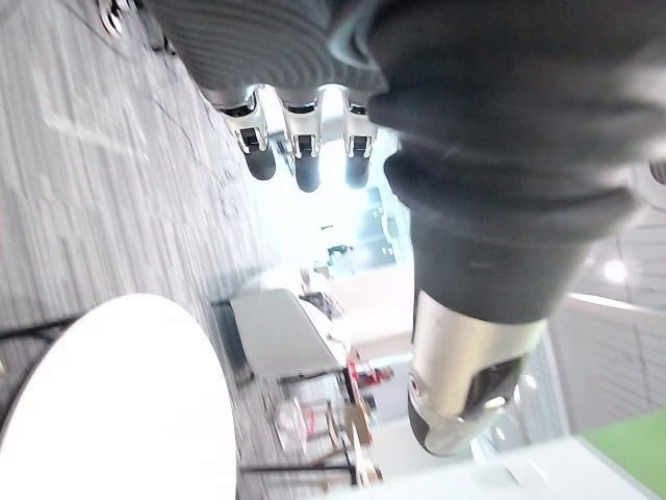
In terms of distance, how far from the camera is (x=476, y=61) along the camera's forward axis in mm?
54

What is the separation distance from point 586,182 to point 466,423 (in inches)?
4.72

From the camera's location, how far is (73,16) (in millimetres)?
1131

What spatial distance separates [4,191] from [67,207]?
167 millimetres

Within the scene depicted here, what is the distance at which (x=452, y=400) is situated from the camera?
5.33 inches

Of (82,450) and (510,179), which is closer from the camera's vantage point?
(510,179)

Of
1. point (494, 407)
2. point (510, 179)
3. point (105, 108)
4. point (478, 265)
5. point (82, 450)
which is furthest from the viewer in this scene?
point (105, 108)

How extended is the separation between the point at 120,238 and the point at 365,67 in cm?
132.4

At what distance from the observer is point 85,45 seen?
116.8 centimetres

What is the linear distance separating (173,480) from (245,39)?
83.7 centimetres

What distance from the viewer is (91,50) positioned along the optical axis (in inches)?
47.01

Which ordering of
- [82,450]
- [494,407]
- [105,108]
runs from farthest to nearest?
[105,108]
[82,450]
[494,407]

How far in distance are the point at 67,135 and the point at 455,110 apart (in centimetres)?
134.5

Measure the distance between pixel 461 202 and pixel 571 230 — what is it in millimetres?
26

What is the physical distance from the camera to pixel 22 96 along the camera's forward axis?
0.871 m

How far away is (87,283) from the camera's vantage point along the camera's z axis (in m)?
0.959

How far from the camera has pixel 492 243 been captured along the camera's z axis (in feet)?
0.292

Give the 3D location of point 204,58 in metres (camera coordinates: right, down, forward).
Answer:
(-0.034, -0.049, 0.077)

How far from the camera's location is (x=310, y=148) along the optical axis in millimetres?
157

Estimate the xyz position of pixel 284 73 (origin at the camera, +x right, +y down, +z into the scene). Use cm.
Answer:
(-1.4, -4.5, 7.6)

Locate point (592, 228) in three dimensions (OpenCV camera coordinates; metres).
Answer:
(0.060, -0.007, 0.075)

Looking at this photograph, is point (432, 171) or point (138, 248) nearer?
point (432, 171)
